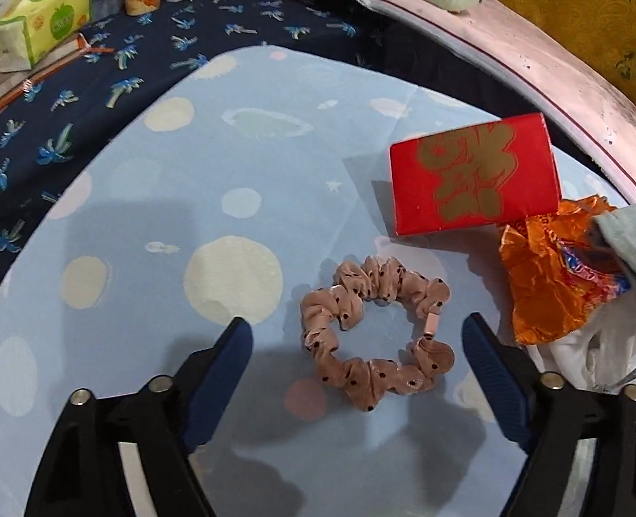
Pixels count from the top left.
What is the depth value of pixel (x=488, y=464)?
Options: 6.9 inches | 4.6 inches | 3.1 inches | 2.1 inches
4.6 inches
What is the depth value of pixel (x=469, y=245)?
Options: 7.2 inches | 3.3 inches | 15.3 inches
7.2 inches
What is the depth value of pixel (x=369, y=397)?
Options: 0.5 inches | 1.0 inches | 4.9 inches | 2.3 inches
4.9 inches
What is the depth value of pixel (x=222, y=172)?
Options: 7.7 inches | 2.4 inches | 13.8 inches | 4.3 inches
7.7 inches
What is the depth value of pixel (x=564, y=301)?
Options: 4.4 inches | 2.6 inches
4.4 inches
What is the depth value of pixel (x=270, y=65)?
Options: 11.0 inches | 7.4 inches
11.0 inches
